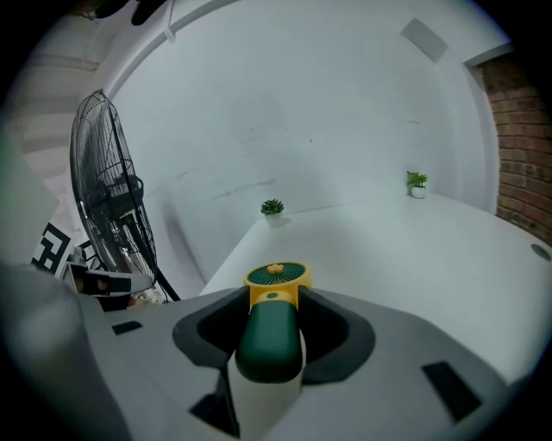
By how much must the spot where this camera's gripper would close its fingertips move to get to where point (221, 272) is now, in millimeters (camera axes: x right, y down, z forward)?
(-108, 54, 154)

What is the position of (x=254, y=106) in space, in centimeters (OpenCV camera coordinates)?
(-7.6, -43.3, 38.6)

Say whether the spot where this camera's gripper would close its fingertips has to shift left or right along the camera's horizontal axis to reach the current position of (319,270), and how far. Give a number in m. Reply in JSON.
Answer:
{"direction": "right", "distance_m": 0.083}

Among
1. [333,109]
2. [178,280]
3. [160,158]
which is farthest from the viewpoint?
[178,280]

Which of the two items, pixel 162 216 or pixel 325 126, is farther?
pixel 162 216

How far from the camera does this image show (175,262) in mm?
746

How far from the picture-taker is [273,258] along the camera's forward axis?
27.2 centimetres

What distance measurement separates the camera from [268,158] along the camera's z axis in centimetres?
45.0

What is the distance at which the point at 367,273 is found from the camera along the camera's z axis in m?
0.169

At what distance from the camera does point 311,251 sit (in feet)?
0.870

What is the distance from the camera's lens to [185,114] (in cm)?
41.8

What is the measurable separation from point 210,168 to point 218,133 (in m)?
0.149

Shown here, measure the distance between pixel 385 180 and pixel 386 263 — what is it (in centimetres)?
40.3

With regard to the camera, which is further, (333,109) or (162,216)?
(162,216)

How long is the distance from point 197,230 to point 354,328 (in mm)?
716

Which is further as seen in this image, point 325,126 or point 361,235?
point 325,126

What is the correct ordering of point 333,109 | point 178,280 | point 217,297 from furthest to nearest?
point 178,280 → point 333,109 → point 217,297

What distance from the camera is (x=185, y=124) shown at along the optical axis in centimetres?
43.6

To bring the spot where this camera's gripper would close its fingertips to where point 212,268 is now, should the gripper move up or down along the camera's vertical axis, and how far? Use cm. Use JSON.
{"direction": "down", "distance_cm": 20.7}

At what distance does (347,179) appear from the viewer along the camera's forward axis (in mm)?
428

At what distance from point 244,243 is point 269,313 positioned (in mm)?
294

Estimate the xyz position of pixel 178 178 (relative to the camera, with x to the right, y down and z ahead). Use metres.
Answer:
(-0.462, -0.215, 0.532)

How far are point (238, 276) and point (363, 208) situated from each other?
1.402ft

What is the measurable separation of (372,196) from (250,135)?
0.515 meters

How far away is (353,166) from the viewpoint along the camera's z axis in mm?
408

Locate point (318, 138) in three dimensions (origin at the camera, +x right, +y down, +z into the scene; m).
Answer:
(0.153, -0.297, 0.397)

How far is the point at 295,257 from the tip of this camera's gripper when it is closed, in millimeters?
160
